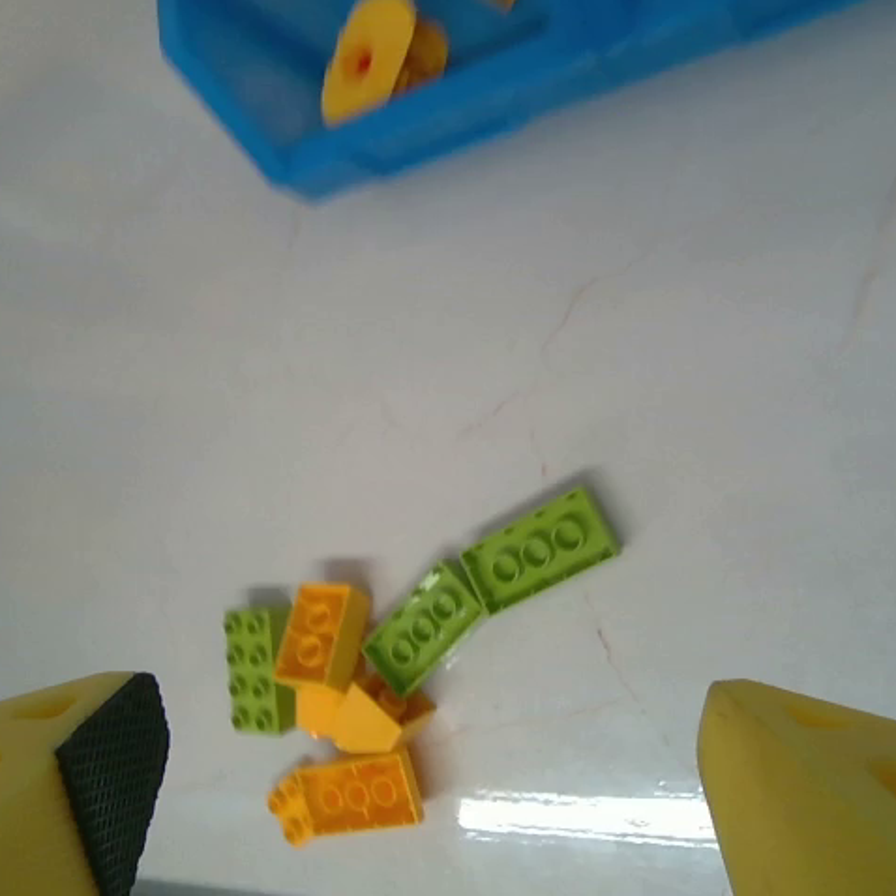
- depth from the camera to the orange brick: 13.6 in
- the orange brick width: 1.4 in
